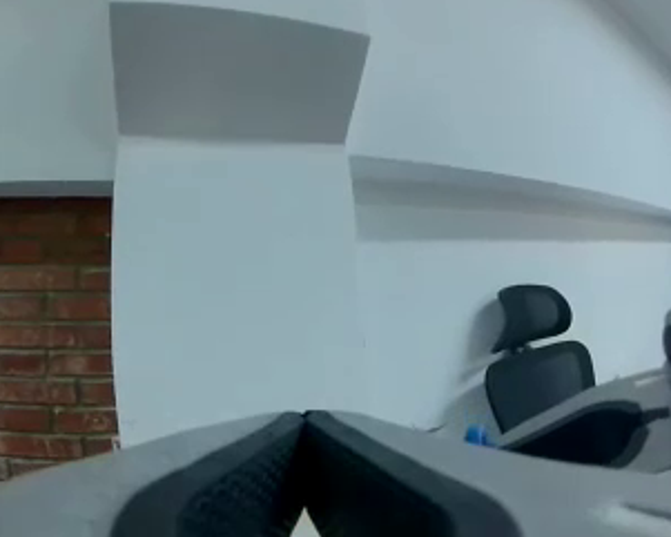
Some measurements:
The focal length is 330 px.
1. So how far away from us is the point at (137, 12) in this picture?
~352 millimeters.
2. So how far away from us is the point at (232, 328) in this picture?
~511 millimeters.
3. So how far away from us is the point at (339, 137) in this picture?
~610 millimeters.
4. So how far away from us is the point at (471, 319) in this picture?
~941 millimeters.
